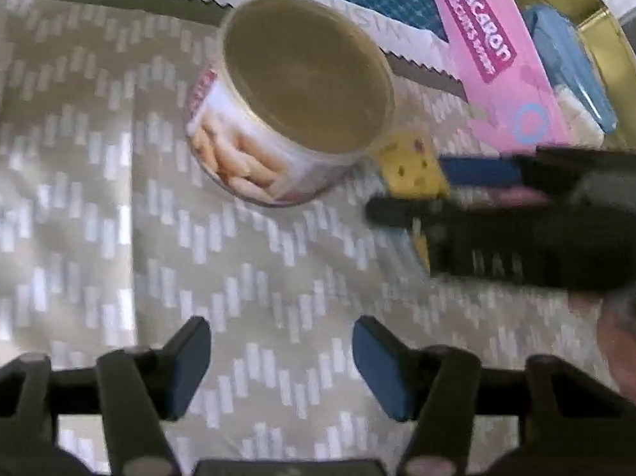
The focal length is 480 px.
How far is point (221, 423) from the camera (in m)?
0.174
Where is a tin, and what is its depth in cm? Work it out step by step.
Location: (293, 99)
Endpoints: (206, 67), (378, 145)
Span in the image = sqrt((378 - 206)^2 + (145 - 67)^2) = 189 px
Real span ≈ 7.5 cm
Distance = focal length * real span / span in the image = 480 * 7.5 / 189 = 19.0 cm
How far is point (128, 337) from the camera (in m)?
0.169
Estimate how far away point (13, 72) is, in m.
0.180
